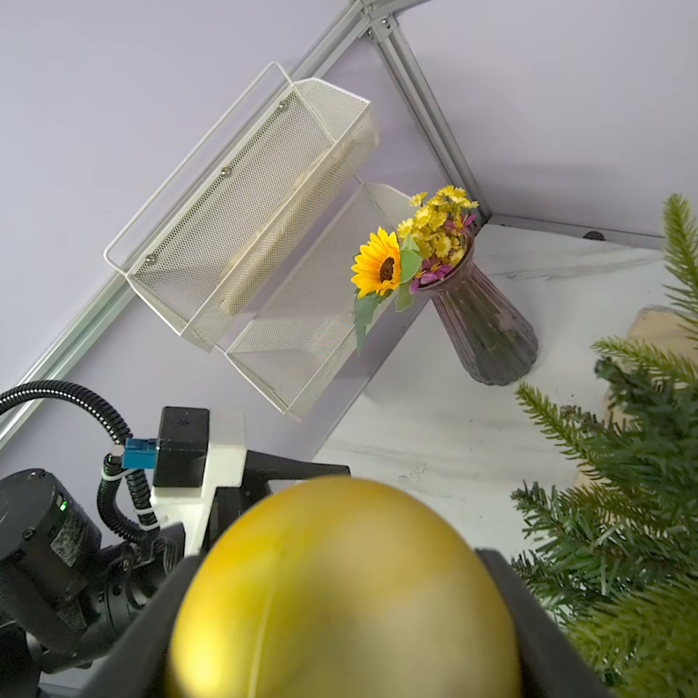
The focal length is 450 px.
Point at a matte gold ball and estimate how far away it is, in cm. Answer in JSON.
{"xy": [346, 623], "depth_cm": 6.5}
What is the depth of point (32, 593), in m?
0.230
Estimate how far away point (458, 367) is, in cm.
67.6
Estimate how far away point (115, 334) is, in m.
0.562
